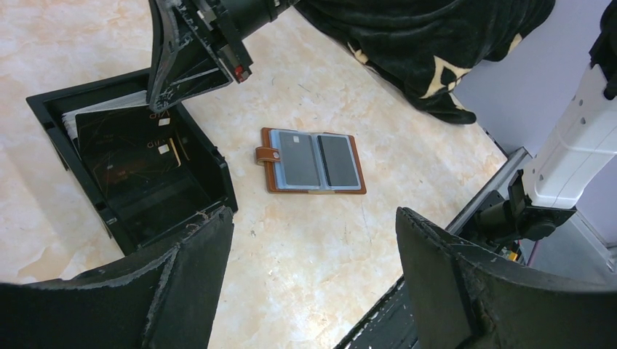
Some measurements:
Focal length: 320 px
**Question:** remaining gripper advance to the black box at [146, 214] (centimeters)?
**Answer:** Estimated 10.7 centimeters.

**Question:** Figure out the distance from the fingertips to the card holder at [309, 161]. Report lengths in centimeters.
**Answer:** Close to 31.1 centimeters.

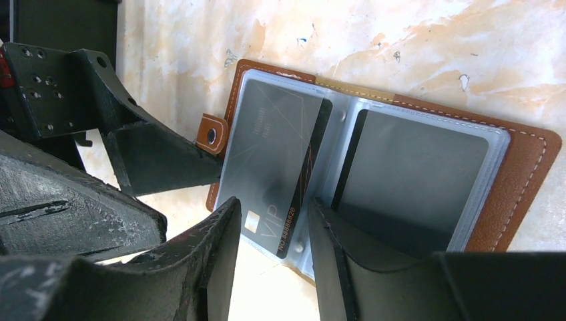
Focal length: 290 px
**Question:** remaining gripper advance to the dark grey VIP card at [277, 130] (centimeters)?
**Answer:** Estimated 3.2 centimeters.

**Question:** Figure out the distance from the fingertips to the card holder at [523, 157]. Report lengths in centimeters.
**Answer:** Close to 10.4 centimeters.

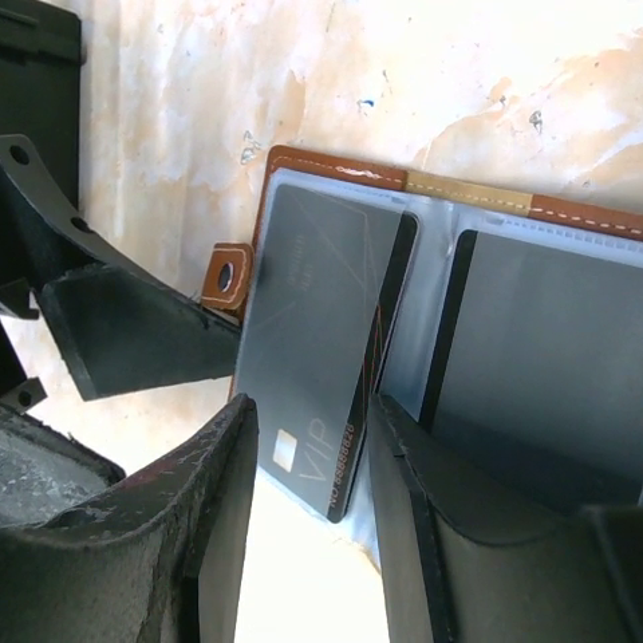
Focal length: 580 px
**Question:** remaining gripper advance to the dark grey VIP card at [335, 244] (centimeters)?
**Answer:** Estimated 3.8 centimeters.

